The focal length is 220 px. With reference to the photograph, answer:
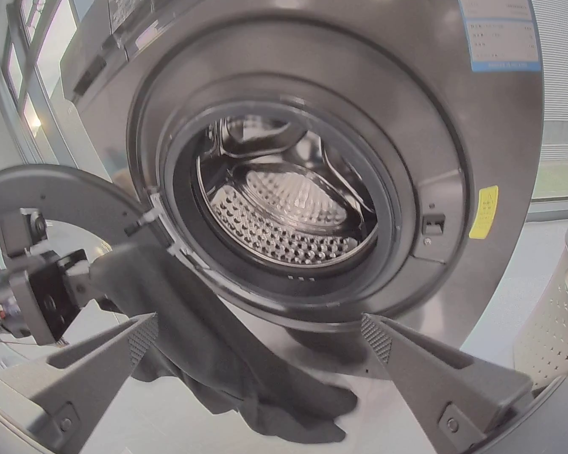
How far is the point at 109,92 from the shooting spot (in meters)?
0.21

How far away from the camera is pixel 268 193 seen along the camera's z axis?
60.8 centimetres

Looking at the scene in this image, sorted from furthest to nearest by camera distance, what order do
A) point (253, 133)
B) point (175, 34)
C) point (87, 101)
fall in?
point (253, 133) → point (87, 101) → point (175, 34)

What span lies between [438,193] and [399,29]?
5.38 inches

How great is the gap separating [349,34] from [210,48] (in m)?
0.12

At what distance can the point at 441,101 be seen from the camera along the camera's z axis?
0.13m

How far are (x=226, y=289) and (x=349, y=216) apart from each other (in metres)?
0.35

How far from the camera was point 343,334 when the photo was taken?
0.36 metres

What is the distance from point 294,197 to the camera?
0.58 m

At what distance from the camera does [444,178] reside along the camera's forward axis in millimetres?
167

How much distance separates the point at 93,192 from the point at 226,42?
0.898ft

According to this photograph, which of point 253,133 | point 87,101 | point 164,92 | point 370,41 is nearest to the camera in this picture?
point 370,41

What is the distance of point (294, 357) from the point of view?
0.51 metres

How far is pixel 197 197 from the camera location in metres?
0.36

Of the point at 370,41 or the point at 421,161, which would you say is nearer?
the point at 370,41

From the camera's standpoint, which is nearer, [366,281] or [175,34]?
[175,34]

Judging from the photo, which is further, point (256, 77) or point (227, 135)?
point (227, 135)

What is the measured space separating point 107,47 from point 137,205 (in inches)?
9.26

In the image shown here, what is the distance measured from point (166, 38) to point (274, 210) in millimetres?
493

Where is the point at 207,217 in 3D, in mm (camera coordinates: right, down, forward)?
(-139, -16, 387)

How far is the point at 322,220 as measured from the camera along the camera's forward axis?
1.936ft

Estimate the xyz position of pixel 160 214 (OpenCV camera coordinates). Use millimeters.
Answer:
(-209, -19, 339)

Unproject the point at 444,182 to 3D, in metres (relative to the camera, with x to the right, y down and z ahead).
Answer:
(0.141, -0.035, 0.169)
